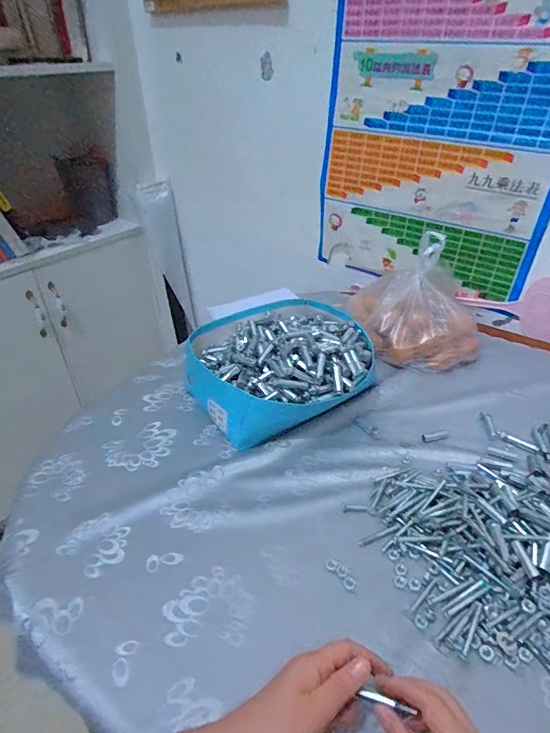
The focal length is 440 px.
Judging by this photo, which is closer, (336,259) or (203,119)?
(336,259)

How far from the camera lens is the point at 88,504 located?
0.559 metres

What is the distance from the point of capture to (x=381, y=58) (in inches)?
31.49

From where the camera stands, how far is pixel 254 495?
0.566 meters

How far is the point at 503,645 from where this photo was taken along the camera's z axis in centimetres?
41.4

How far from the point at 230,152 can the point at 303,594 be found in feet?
4.124

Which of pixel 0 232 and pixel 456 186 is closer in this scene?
pixel 456 186

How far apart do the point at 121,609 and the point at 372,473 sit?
13.46 inches

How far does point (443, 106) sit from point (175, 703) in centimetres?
94.6

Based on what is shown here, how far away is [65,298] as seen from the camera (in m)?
1.225

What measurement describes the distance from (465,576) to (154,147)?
1.274m

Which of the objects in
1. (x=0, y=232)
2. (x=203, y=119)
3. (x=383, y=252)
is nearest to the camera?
(x=383, y=252)

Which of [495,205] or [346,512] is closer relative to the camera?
[346,512]

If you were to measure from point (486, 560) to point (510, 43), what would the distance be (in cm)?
76.0

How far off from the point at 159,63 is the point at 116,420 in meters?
0.959

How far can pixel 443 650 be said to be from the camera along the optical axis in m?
0.416

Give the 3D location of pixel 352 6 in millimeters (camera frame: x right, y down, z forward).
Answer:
(140, -652, 790)

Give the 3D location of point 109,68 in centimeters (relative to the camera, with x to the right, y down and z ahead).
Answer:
(-44.2, -79.4, 116.2)

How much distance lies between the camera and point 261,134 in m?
1.321

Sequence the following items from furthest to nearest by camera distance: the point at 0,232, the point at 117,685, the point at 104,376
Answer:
1. the point at 104,376
2. the point at 0,232
3. the point at 117,685

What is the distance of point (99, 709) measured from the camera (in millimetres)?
389

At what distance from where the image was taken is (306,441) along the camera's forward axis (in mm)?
643

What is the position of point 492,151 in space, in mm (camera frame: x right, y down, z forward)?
(382, -378, 765)
